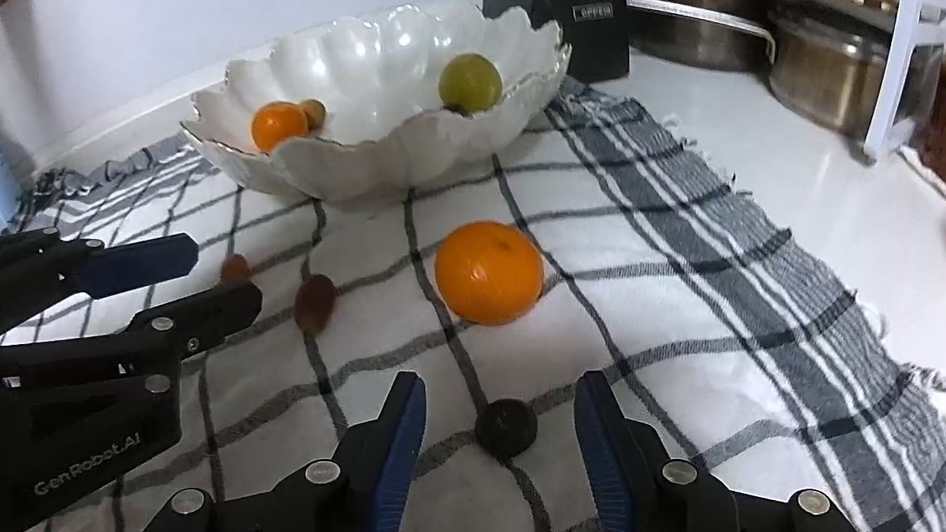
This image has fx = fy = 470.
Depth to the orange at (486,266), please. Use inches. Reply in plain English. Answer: Relative to the camera, the orange at (486,266) sits at a depth of 7.3 inches.
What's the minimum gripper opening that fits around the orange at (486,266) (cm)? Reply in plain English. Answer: The real width of the orange at (486,266) is roughly 4.4 centimetres.
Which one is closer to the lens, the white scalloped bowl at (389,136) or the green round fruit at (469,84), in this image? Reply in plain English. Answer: Between the white scalloped bowl at (389,136) and the green round fruit at (469,84), the one closer to the camera is the white scalloped bowl.
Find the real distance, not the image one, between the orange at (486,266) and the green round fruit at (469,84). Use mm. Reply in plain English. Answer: Measured in 3D, the distance from the orange at (486,266) to the green round fruit at (469,84) is 183 millimetres.
